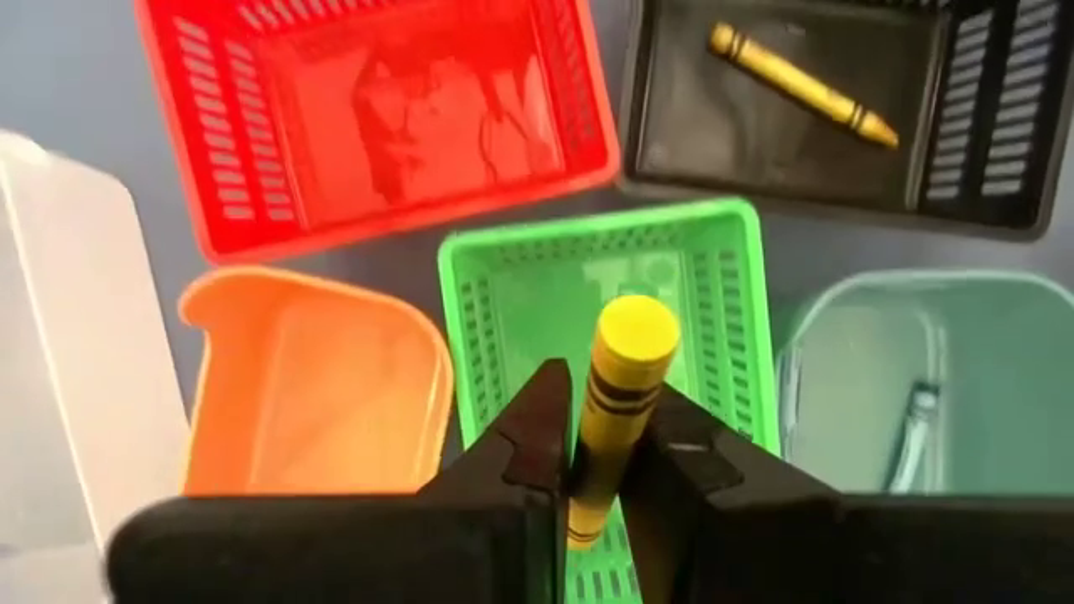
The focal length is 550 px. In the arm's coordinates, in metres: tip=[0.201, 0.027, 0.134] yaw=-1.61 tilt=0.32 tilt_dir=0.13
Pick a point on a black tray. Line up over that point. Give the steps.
Black tray: pixel (957, 67)
Going straight down, the gripper lands at: (574, 326)
Offset right in the picture: about 0.158 m
Offset up in the picture: about 0.111 m
Picture right, in the arm's axes = (cos(yaw), sin(yaw)) = (cos(-1.61), sin(-1.61)) = (-0.039, -0.999)
Picture up, in the arm's axes = (-sin(yaw), cos(yaw)) = (0.999, -0.039)
Move = offset right * picture right + offset up * picture up = 0.158 * (-0.039, -0.999) + 0.111 * (0.999, -0.039) = (0.105, -0.162) m
Goal = tip + move = (0.201, 0.027) + (0.105, -0.162) = (0.306, -0.135) m
Length of the move = sqrt(0.105^2 + (-0.162)^2) = 0.193 m
Lined up to begin with (within 0.02 m)? 0.193 >= 0.02, so no
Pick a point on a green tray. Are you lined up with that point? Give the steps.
Green tray: pixel (531, 277)
Going straight down, the gripper lands at: (574, 326)
Offset right in the picture: about -0.020 m
Offset up in the picture: about 0.022 m
Picture right, in the arm's axes = (cos(yaw), sin(yaw)) = (cos(-1.61), sin(-1.61)) = (-0.039, -0.999)
Picture up, in the arm's axes = (-sin(yaw), cos(yaw)) = (0.999, -0.039)
Move = offset right * picture right + offset up * picture up = -0.020 * (-0.039, -0.999) + 0.022 * (0.999, -0.039) = (0.023, 0.019) m
Goal = tip + move = (0.201, 0.027) + (0.023, 0.019) = (0.224, 0.046) m
Length of the move = sqrt(0.023^2 + 0.019^2) = 0.030 m
Lined up (within 0.02 m)? 0.030 >= 0.02, so no
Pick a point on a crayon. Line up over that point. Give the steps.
Crayon: pixel (729, 42)
Going straight down, the gripper lands at: (574, 326)
Offset right in the picture: about 0.063 m
Offset up in the picture: about 0.122 m
Picture right, in the arm's axes = (cos(yaw), sin(yaw)) = (cos(-1.61), sin(-1.61)) = (-0.039, -0.999)
Picture up, in the arm's axes = (-sin(yaw), cos(yaw)) = (0.999, -0.039)
Move = offset right * picture right + offset up * picture up = 0.063 * (-0.039, -0.999) + 0.122 * (0.999, -0.039) = (0.119, -0.068) m
Goal = tip + move = (0.201, 0.027) + (0.119, -0.068) = (0.320, -0.041) m
Length of the move = sqrt(0.119^2 + (-0.068)^2) = 0.137 m
Lined up to begin with (within 0.02 m)? 0.137 >= 0.02, so no
